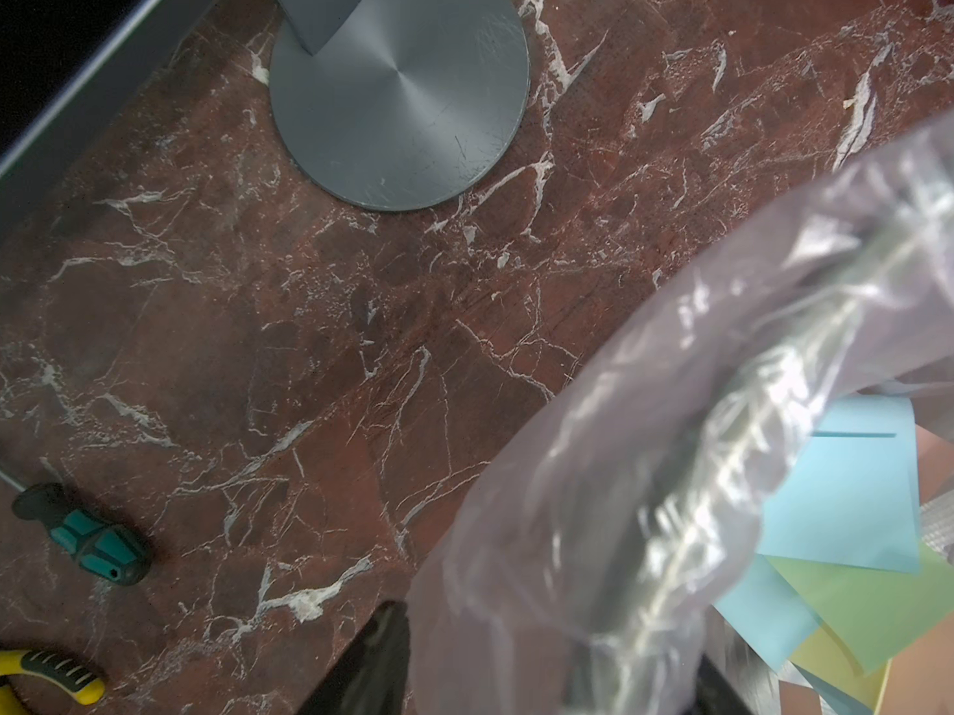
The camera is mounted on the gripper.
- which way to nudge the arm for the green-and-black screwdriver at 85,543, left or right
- left
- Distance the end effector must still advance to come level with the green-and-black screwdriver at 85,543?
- roughly 15.2 centimetres
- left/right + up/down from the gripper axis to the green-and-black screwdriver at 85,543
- left: 29.6 centimetres / down: 14.5 centimetres
